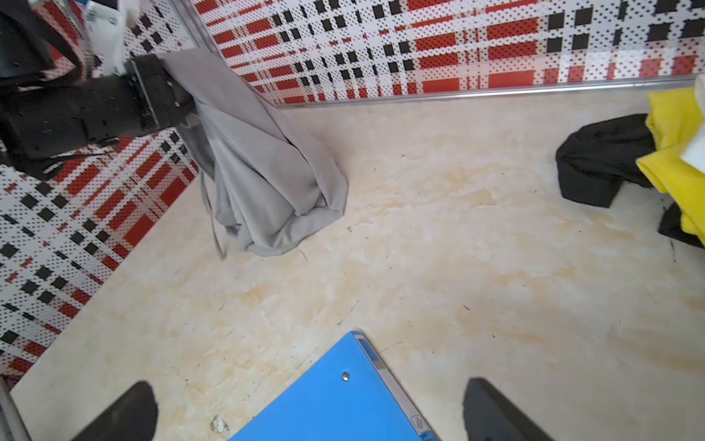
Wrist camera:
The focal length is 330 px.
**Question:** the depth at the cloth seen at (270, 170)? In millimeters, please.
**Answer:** 417mm or so.

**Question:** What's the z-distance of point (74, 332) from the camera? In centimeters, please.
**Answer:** I'd say 52.6cm.

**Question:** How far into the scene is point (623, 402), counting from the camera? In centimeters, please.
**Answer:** Maybe 27.6cm.

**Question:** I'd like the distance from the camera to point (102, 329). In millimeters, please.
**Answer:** Roughly 508mm from the viewpoint.

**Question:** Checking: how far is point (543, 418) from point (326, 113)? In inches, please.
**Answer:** ~23.0in

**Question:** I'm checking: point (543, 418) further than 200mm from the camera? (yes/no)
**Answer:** yes

